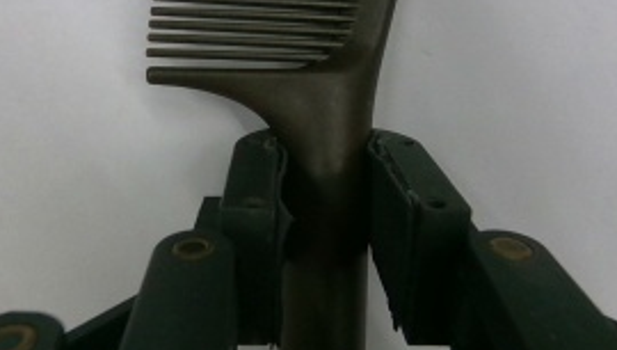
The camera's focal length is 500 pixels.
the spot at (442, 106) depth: 114 mm.
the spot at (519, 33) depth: 113 mm.
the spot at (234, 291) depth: 63 mm.
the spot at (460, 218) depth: 73 mm.
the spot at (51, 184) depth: 104 mm.
